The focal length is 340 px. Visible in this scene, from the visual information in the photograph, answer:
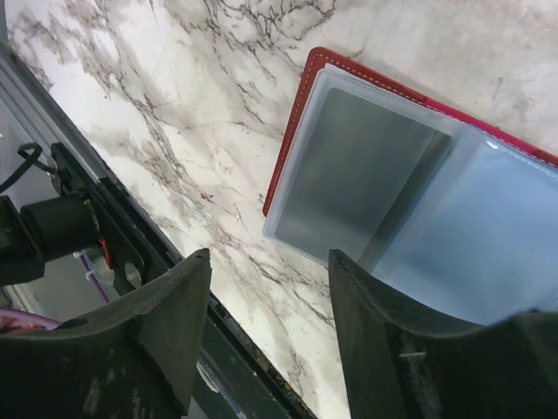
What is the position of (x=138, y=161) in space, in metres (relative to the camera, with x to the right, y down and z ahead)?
(-0.128, -0.045, 0.303)

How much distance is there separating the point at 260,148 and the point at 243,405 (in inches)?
9.60

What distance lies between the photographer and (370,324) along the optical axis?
3.06 inches

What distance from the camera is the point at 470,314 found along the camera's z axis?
14.6 cm

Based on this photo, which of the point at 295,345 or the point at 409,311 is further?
the point at 295,345

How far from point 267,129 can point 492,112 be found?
115 mm

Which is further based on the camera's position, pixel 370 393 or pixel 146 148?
pixel 146 148

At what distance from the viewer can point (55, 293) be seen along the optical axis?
2.022 ft

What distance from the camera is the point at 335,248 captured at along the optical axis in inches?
7.02

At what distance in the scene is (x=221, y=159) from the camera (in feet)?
0.763

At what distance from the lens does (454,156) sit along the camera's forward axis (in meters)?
0.133

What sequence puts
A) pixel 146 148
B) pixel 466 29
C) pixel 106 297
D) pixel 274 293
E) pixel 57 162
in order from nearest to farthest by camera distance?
pixel 466 29
pixel 274 293
pixel 146 148
pixel 57 162
pixel 106 297

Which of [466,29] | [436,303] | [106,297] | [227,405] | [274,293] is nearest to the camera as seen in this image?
[466,29]

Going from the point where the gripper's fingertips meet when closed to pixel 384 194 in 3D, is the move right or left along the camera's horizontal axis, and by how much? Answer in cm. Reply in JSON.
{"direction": "right", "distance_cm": 5.3}

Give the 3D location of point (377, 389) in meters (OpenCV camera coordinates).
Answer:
(0.021, 0.038, 0.072)

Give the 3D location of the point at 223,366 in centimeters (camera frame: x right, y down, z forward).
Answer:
(-5.4, 14.3, 31.7)

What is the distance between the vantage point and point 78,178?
37.8cm

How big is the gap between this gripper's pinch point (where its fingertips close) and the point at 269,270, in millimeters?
89

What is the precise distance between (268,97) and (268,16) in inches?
1.60

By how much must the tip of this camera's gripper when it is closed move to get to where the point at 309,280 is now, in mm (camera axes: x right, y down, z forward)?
(24, 24, 66)

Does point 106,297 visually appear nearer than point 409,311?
No

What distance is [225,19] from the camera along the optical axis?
195mm

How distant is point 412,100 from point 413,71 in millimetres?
13

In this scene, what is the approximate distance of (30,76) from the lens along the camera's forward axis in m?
0.411

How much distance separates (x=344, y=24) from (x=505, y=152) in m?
0.088

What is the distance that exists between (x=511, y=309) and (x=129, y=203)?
1.066ft

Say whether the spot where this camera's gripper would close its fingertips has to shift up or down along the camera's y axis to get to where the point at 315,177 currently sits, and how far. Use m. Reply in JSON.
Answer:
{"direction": "up", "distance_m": 0.036}
